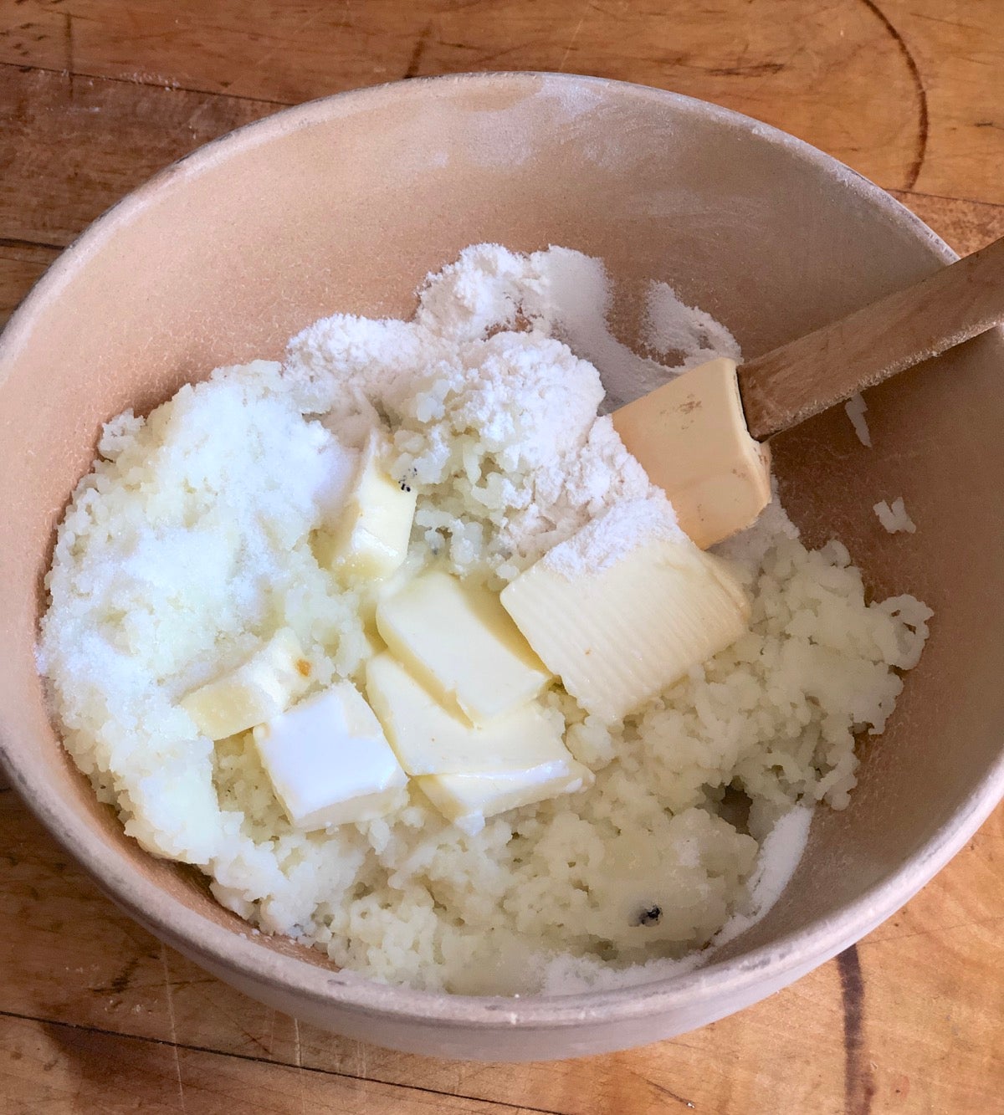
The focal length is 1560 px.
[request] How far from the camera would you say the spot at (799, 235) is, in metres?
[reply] 0.37 metres, roughly.
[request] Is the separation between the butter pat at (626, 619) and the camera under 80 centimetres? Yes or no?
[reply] Yes
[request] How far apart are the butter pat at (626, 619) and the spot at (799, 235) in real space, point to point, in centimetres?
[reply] About 10 centimetres, straight-line.
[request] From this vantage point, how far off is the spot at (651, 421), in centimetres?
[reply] About 37 centimetres from the camera.
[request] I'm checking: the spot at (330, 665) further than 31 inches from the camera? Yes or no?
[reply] No
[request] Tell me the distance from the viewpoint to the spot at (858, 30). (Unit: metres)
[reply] Somewhere near 0.42 metres.
